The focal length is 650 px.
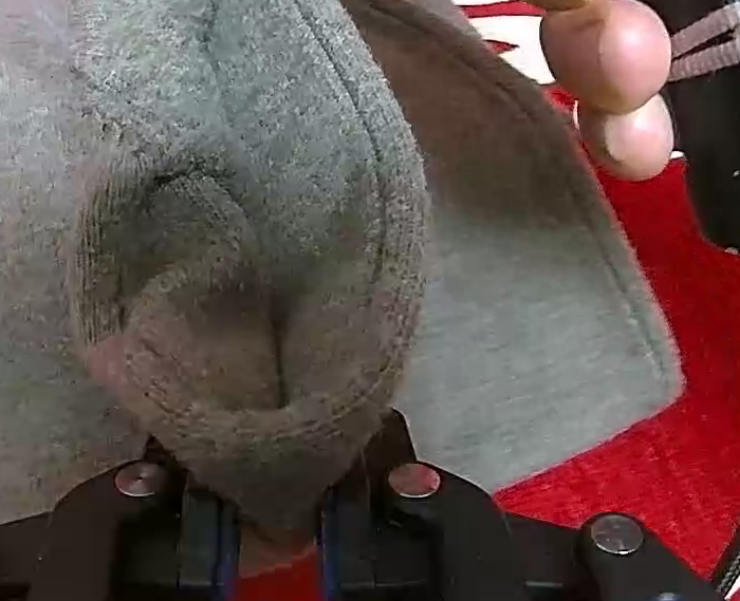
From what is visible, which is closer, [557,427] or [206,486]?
[206,486]

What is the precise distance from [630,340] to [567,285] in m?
0.028

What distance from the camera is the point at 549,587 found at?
0.075m

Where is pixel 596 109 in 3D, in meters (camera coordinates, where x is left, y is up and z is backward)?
(-0.038, 0.030, -0.099)

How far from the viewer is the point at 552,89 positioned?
27.9 cm

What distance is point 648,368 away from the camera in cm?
19.3

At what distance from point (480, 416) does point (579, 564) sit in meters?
0.115

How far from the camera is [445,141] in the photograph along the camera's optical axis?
0.231 meters

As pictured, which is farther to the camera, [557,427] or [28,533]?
[557,427]

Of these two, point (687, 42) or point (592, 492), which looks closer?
point (687, 42)

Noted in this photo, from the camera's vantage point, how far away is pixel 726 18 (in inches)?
3.14

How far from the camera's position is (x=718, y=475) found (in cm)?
19.1

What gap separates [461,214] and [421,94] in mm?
60

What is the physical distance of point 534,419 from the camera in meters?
0.191

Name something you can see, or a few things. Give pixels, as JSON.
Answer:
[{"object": "grey garment", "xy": [234, 141]}]

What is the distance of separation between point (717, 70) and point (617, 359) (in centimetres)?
12.4

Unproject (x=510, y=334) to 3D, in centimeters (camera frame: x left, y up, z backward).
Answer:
(-4.4, -1.1, -20.0)

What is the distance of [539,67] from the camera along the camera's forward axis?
28.7 centimetres
